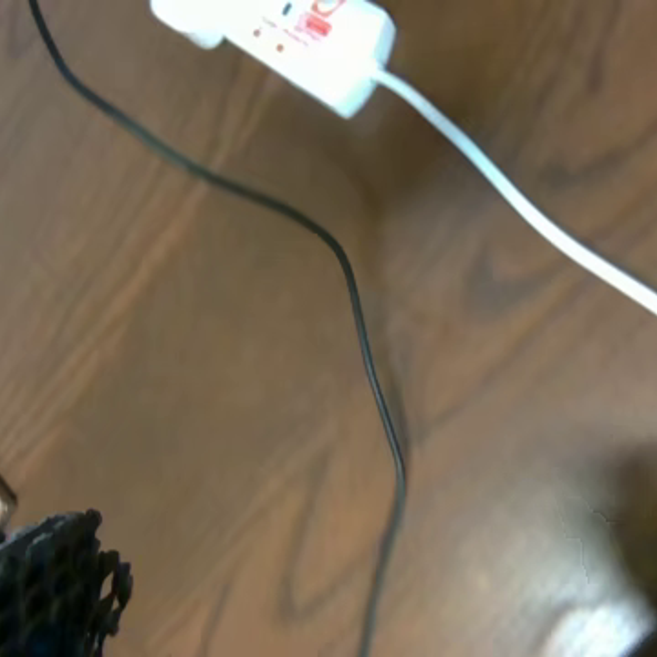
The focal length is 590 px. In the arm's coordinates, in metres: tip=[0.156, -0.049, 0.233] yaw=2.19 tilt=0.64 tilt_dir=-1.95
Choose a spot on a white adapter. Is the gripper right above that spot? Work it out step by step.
White adapter: at (322, 39)
Where the gripper would land: (541, 431)
Offset right in the image ≈ -0.120 m
Offset up in the image ≈ 0.232 m
Image right, in the arm's axes = (cos(yaw), sin(yaw)) = (cos(2.19), sin(2.19)) = (-0.580, 0.814)
Image up, in the arm's axes = (-sin(yaw), cos(yaw)) = (-0.814, -0.580)
Move = offset right · image right + offset up · image up = -0.120 · (-0.580, 0.814) + 0.232 · (-0.814, -0.580) = (-0.119, -0.232) m
New position = tip + move = (0.156, -0.049) + (-0.119, -0.232) = (0.037, -0.281) m
Distance to move = √((-0.119)² + (-0.232)²) = 0.261 m
Lined up (within 0.02 m)? 0.261 ≥ 0.02, so no
